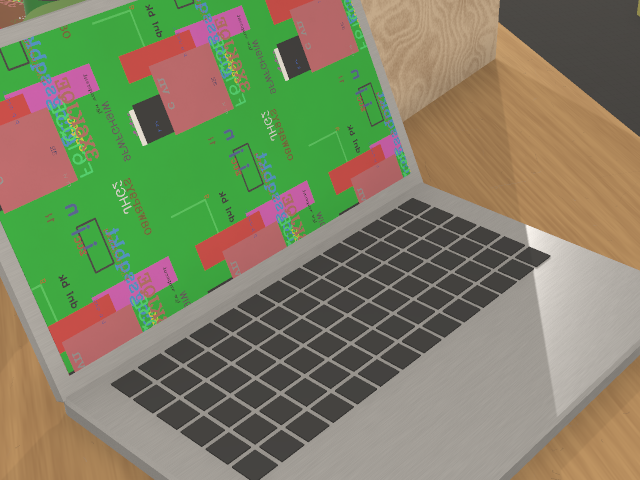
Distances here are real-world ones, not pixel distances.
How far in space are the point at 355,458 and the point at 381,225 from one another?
0.716 ft

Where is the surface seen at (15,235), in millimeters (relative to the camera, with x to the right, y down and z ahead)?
(-159, -2, 563)

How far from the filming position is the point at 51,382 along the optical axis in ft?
1.891

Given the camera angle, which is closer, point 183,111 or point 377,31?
point 183,111

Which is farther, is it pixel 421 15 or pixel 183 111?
pixel 421 15

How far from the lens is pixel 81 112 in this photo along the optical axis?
0.592m

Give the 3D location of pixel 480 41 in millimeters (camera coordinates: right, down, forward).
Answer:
(141, -174, 945)

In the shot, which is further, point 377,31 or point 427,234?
point 377,31

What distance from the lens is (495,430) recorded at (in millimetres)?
549

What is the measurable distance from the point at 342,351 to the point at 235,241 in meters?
0.103

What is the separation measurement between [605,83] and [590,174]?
171.4cm

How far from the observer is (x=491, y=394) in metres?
0.573

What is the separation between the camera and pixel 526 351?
0.603 meters

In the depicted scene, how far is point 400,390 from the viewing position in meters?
0.577

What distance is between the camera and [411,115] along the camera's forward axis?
883 millimetres

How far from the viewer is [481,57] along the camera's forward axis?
956 mm

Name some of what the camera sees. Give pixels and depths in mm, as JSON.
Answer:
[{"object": "laptop", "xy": [277, 256], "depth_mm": 677}]

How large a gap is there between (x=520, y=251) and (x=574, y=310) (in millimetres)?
68
